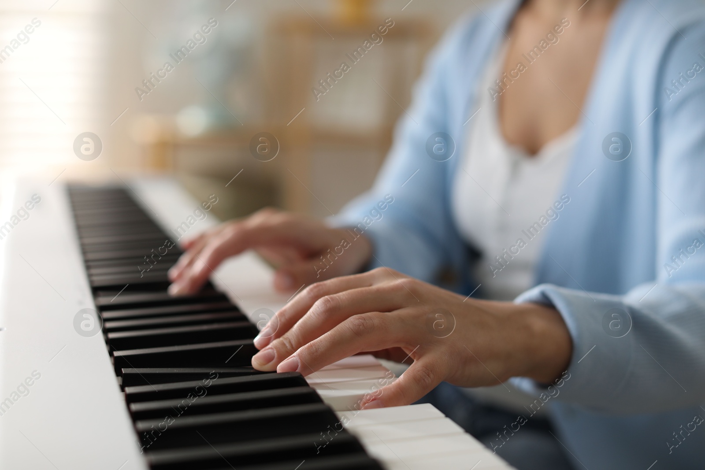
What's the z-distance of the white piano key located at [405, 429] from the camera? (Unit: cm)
42.7 cm, roughly.
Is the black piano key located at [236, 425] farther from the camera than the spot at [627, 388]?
No
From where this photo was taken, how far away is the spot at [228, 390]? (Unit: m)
Somewhere near 0.452 m.
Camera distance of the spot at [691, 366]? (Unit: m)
The camera is 0.550 m from the spot at [691, 366].
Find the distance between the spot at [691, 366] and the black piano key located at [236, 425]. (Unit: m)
Around 0.277 m.
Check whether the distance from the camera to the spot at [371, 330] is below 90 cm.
Yes
